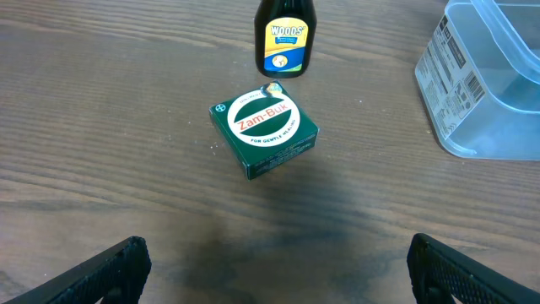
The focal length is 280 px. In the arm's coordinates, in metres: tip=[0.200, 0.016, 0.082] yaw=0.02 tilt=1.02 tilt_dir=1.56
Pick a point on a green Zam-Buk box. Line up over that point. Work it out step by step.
Green Zam-Buk box: at (267, 127)
Going straight down, the gripper lands at: (263, 284)
Error right in the picture ~ 0.000 m
Error up in the picture ~ 0.106 m
Picture right, in the arm's axes = (cos(yaw), sin(yaw)) = (cos(0.02), sin(0.02)) = (1.000, 0.020)
Picture up, in the arm's axes = (-sin(yaw), cos(yaw)) = (-0.020, 1.000)
Move = error right * picture right + error up * picture up = 0.000 * (1.000, 0.020) + 0.106 * (-0.020, 1.000) = (-0.002, 0.106) m
Target = tip + move = (0.200, 0.016) + (-0.002, 0.106) = (0.198, 0.122) m
Length of the move = sqrt((-0.002)**2 + 0.106**2) = 0.106 m
Lined up already (within 0.02 m)? 0.106 >= 0.02, so no
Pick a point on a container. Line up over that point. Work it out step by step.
Container: at (477, 71)
Going straight down, the gripper lands at: (263, 284)
Error right in the picture ~ 0.138 m
Error up in the picture ~ 0.120 m
Picture right, in the arm's axes = (cos(yaw), sin(yaw)) = (cos(0.02), sin(0.02)) = (1.000, 0.020)
Picture up, in the arm's axes = (-sin(yaw), cos(yaw)) = (-0.020, 1.000)
Move = error right * picture right + error up * picture up = 0.138 * (1.000, 0.020) + 0.120 * (-0.020, 1.000) = (0.136, 0.123) m
Target = tip + move = (0.200, 0.016) + (0.136, 0.123) = (0.336, 0.139) m
Length of the move = sqrt(0.136**2 + 0.123**2) = 0.183 m
Lined up already (within 0.02 m)? 0.183 >= 0.02, so no
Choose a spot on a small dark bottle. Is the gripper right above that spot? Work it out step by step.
Small dark bottle: at (285, 18)
Going straight down, the gripper lands at: (263, 284)
Error right in the picture ~ 0.013 m
Error up in the picture ~ 0.186 m
Picture right, in the arm's axes = (cos(yaw), sin(yaw)) = (cos(0.02), sin(0.02)) = (1.000, 0.020)
Picture up, in the arm's axes = (-sin(yaw), cos(yaw)) = (-0.020, 1.000)
Move = error right * picture right + error up * picture up = 0.013 * (1.000, 0.020) + 0.186 * (-0.020, 1.000) = (0.009, 0.186) m
Target = tip + move = (0.200, 0.016) + (0.009, 0.186) = (0.209, 0.202) m
Length of the move = sqrt(0.009**2 + 0.186**2) = 0.186 m
Lined up (within 0.02 m)? 0.186 >= 0.02, so no
